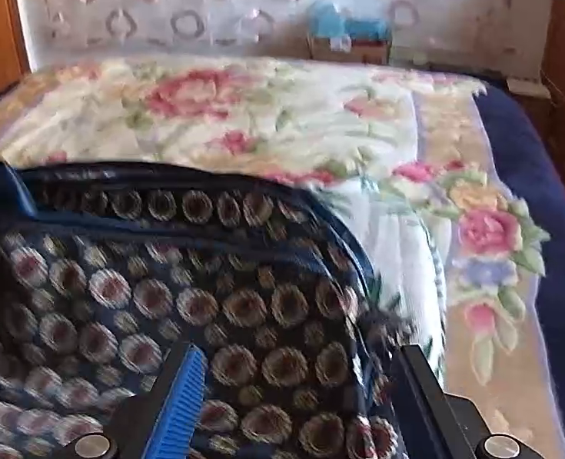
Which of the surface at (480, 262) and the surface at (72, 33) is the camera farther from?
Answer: The surface at (72, 33), by depth.
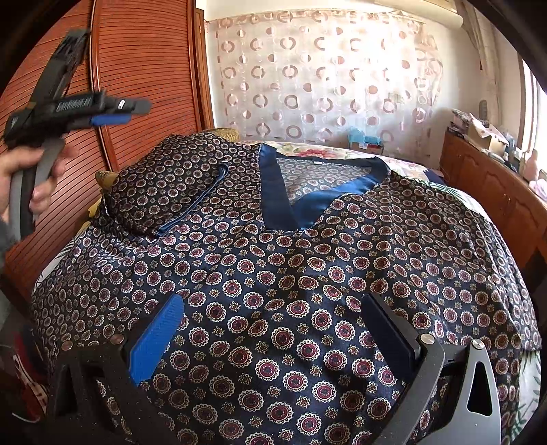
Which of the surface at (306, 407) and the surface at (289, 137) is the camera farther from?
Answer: The surface at (289, 137), by depth.
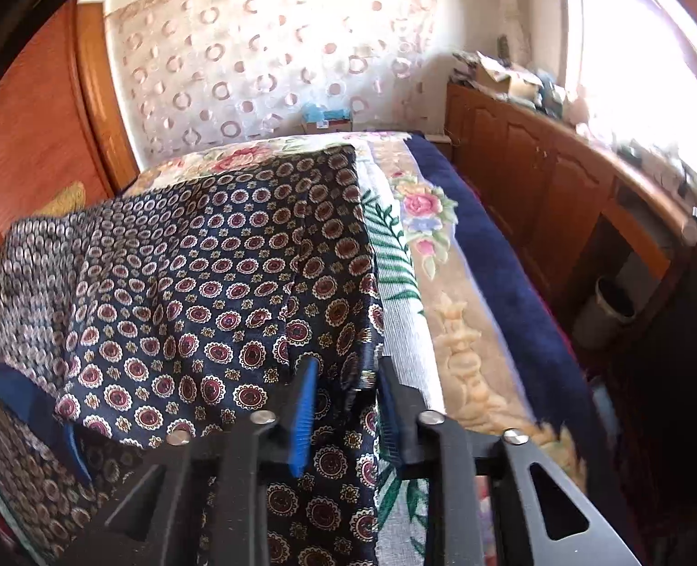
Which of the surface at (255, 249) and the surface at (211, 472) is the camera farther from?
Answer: The surface at (255, 249), by depth.
